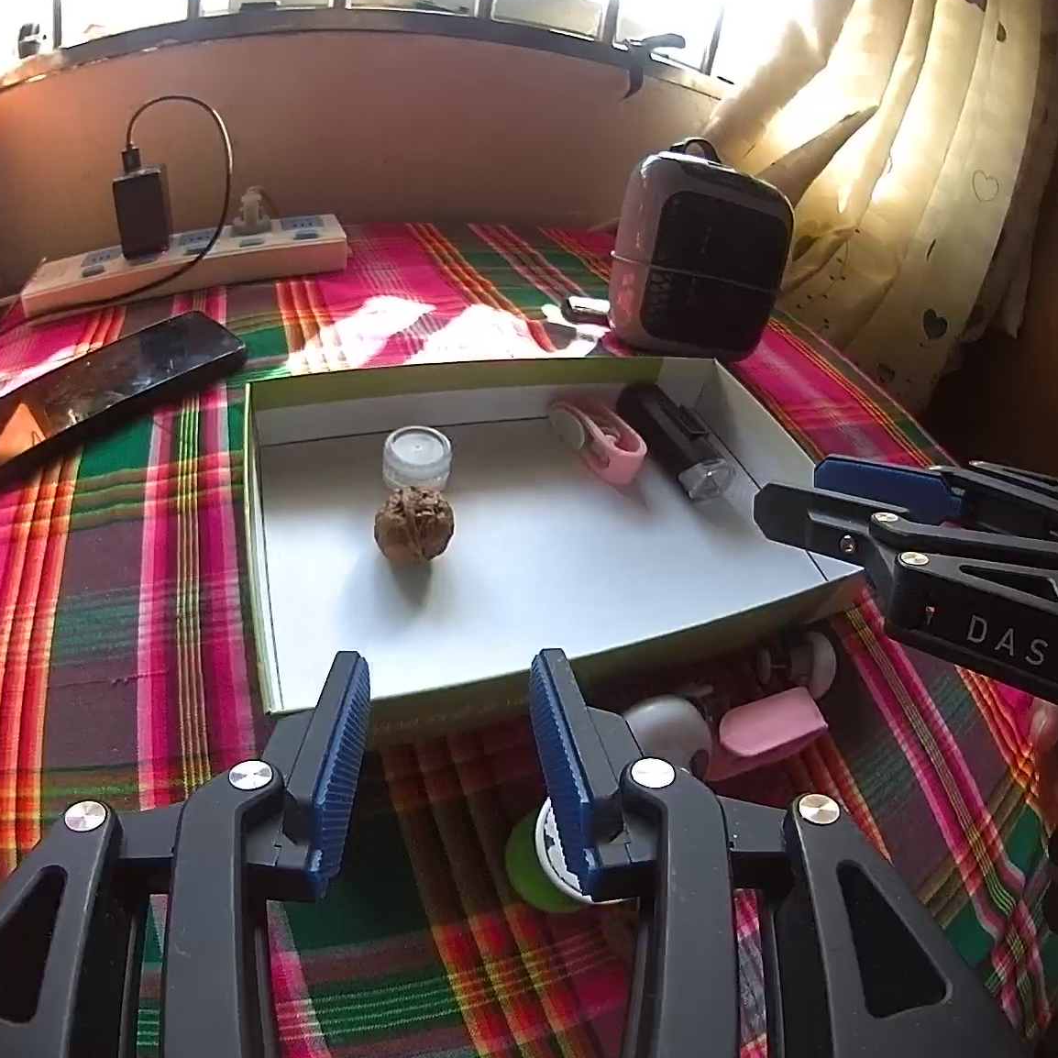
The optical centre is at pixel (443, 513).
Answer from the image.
Please state where the pink clip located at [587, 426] is relative to the camera as three numbers (x, y, z) in inches, using axes x right, y down, z forward. Answer: 2.5, -1.7, 9.8
Give three numbers, x, y, z, in inches: the position of the walnut relative to the camera, with axes x right, y down, z forward. Answer: -0.4, 0.0, 7.5
Determine the vector, in inches, from the camera's origin to the phone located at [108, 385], with components along x right, y down, z forward. Answer: -6.9, -2.8, 9.8
What are the camera-frame x, y, z coordinates of the white lid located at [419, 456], in inches? The axes are x right, y down, z forward. Answer: -0.4, -1.0, 8.6
